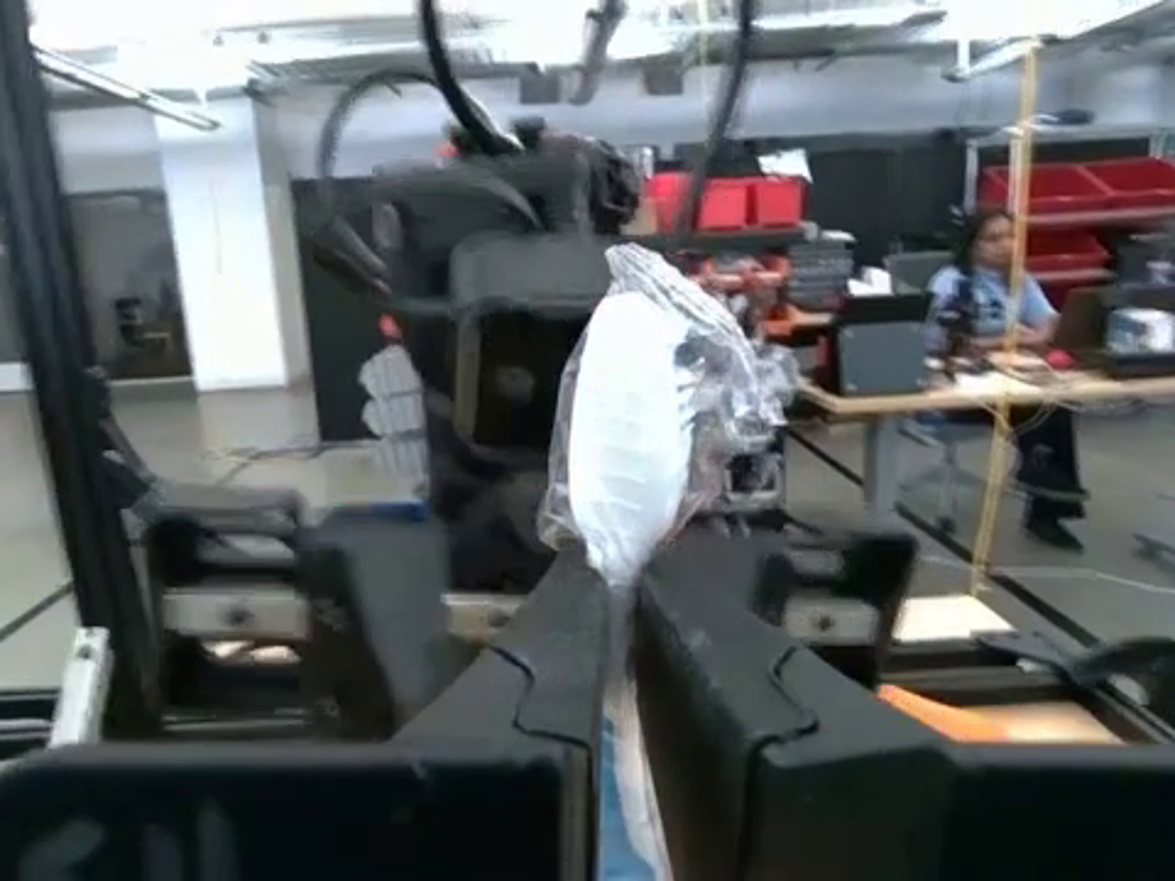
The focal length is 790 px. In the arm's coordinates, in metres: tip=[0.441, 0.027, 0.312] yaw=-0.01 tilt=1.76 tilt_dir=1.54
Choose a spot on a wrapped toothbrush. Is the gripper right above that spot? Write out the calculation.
Wrapped toothbrush: pixel (640, 417)
Spot straight below the gripper: (608, 578)
Gap right in the image: about 0.005 m
Gap up in the image: about 0.002 m
Image right, in the arm's axes = (cos(yaw), sin(yaw)) = (cos(-0.01), sin(-0.01)) = (1.000, -0.010)
Image up, in the arm's axes = (-sin(yaw), cos(yaw)) = (0.010, 1.000)
Move = gap right * image right + gap up * image up = 0.005 * (1.000, -0.010) + 0.002 * (0.010, 1.000) = (0.005, 0.002) m
New position = tip + move = (0.441, 0.027) + (0.005, 0.002) = (0.446, 0.029) m
Distance to move = sqrt(0.005^2 + 0.002^2) = 0.005 m
Lined up (within 0.02 m)? 0.005 < 0.02, so yes
